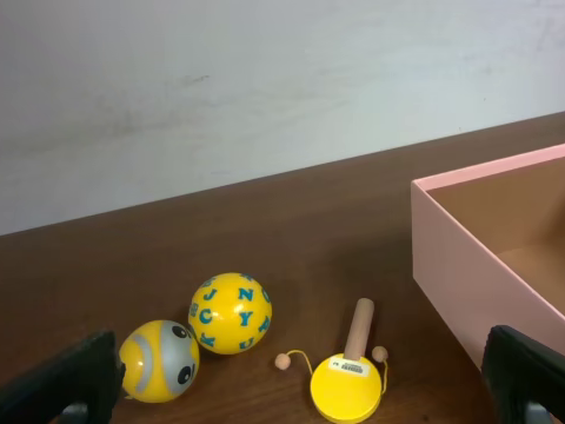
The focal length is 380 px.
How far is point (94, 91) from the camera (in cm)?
51.7
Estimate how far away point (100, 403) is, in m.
0.09
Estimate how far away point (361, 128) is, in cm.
61.4
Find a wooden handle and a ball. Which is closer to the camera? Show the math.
Wooden handle: at (364, 311), depth ~ 31.3 cm
Ball: at (230, 306), depth ~ 28.2 cm
Comparison: 28.2 < 31.3
Answer: ball
